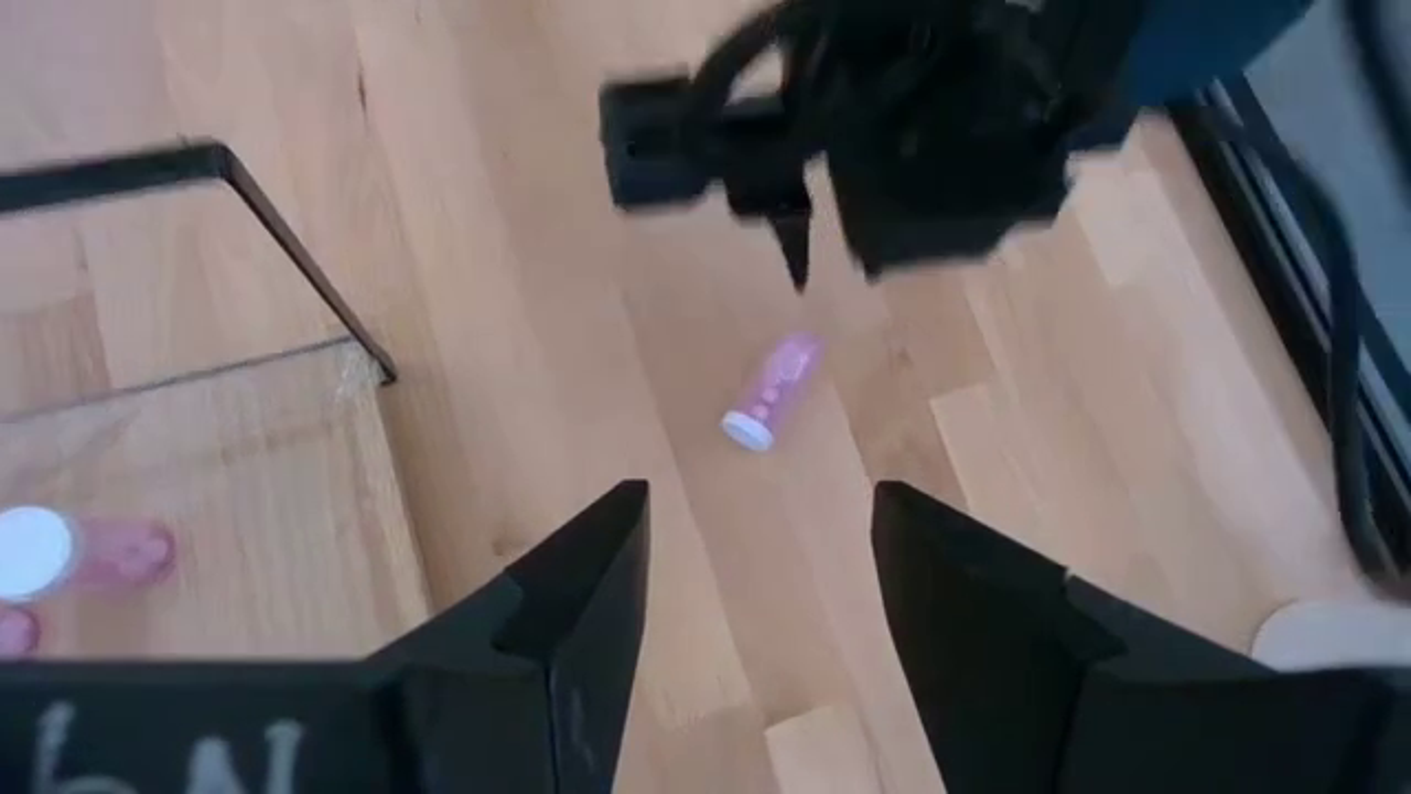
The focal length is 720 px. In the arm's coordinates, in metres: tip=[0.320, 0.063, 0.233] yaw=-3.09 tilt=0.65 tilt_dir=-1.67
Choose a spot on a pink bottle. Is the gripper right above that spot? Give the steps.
Pink bottle: pixel (757, 415)
Spot straight below the gripper: (671, 574)
Error right in the picture ≈ 0.040 m
Error up in the picture ≈ 0.077 m
Picture right, in the arm's axes = (cos(yaw), sin(yaw)) = (cos(-3.09), sin(-3.09)) = (-0.999, -0.052)
Picture up, in the arm's axes = (-sin(yaw), cos(yaw)) = (0.052, -0.999)
Move = error right × picture right + error up × picture up = 0.040 × (-0.999, -0.052) + 0.077 × (0.052, -0.999) = (-0.036, -0.079) m
Goal = tip + move = (0.320, 0.063) + (-0.036, -0.079) = (0.284, -0.016) m
Length of the move = √((-0.036)² + (-0.079)²) = 0.087 m
Lined up (within 0.02 m)? 0.087 ≥ 0.02, so no
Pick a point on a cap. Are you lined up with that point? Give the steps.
Cap: pixel (36, 532)
Spot straight below the gripper: (671, 574)
Error right in the picture ≈ -0.201 m
Error up in the picture ≈ 0.005 m
Picture right, in the arm's axes = (cos(yaw), sin(yaw)) = (cos(-3.09), sin(-3.09)) = (-0.999, -0.052)
Picture up, in the arm's axes = (-sin(yaw), cos(yaw)) = (0.052, -0.999)
Move = error right × picture right + error up × picture up = -0.201 × (-0.999, -0.052) + 0.005 × (0.052, -0.999) = (0.201, 0.005) m
Goal = tip + move = (0.320, 0.063) + (0.201, 0.005) = (0.521, 0.068) m
Length of the move = √(0.201² + 0.005²) = 0.201 m
Lined up (within 0.02 m)? 0.201 ≥ 0.02, so no
